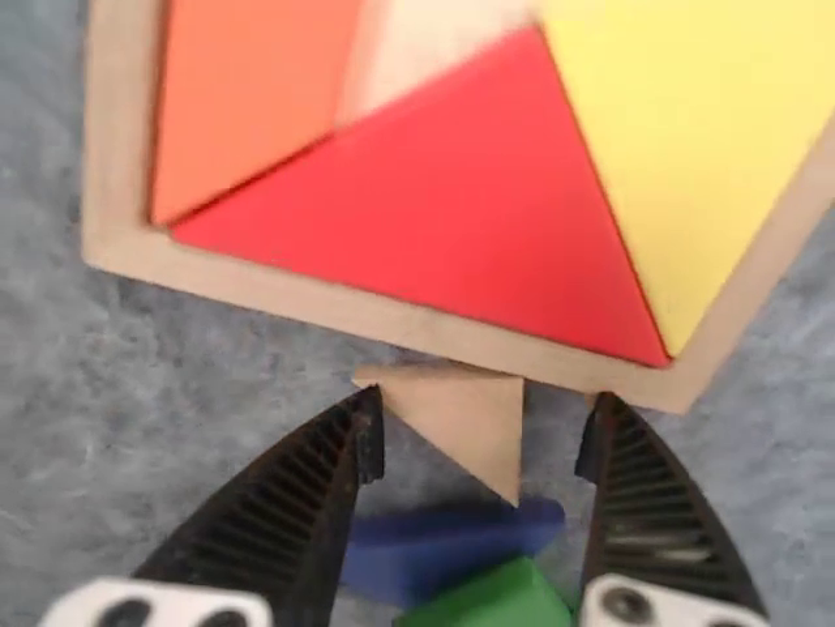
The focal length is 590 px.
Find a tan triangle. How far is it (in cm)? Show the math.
Position in the image: (465, 419)
Edges: (431, 443), (488, 369)
Apparent size = sqrt((488 - 431)**2 + (443 - 369)**2) = 93 px
True size ~ 2.0 cm
Distance = focal length * true size / apparent size = 590 * 2.0 / 93 = 12.7 cm
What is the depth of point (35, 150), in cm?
10.1
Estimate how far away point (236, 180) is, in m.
0.095
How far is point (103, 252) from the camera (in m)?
0.100
